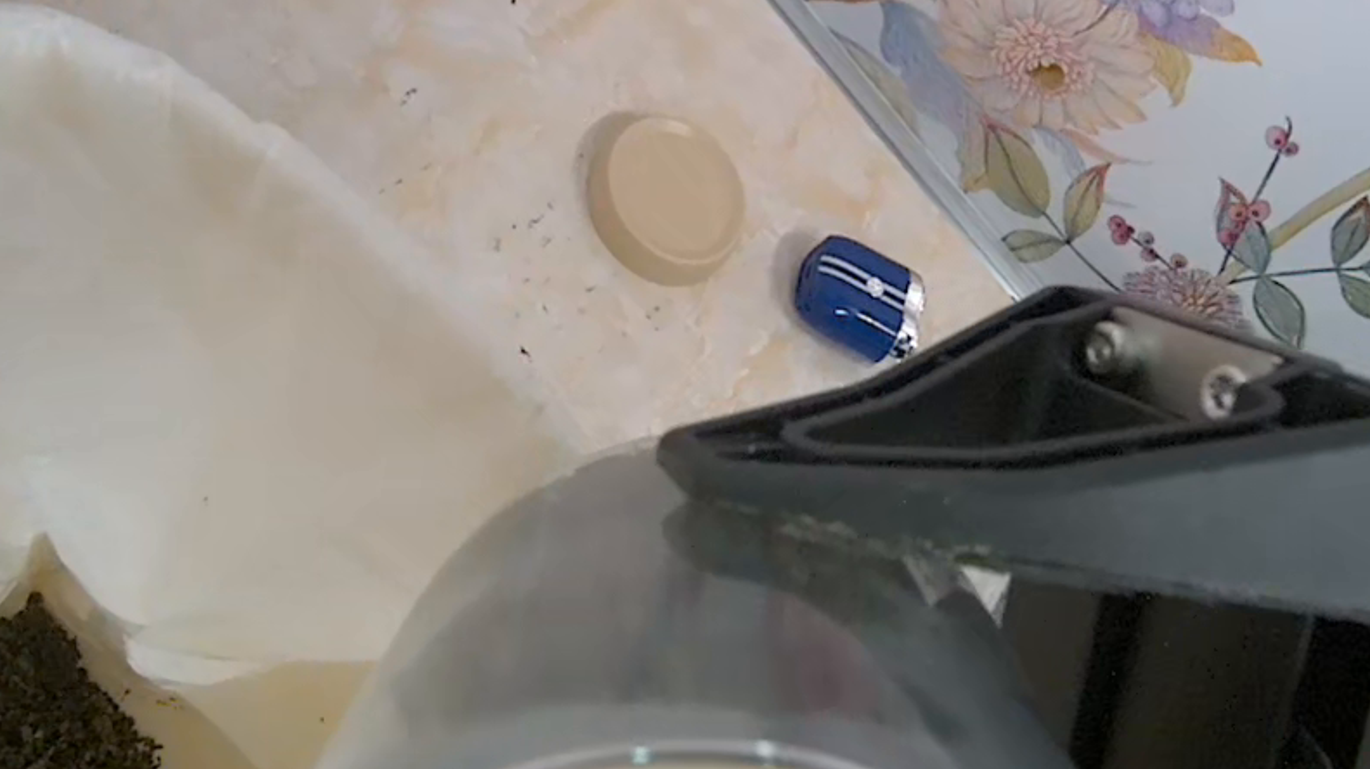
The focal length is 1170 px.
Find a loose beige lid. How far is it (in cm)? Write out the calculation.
Position in the image: (667, 191)
Opposite edges: (662, 113), (662, 284)
Apparent span = 284 − 113 = 171 px
Physical span ≈ 8.6 cm
Depth = focal length × physical span / apparent span = 1170 × 8.6 / 171 = 58.8 cm
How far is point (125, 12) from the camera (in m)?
0.505
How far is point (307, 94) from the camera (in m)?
0.532
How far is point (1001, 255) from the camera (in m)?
0.742
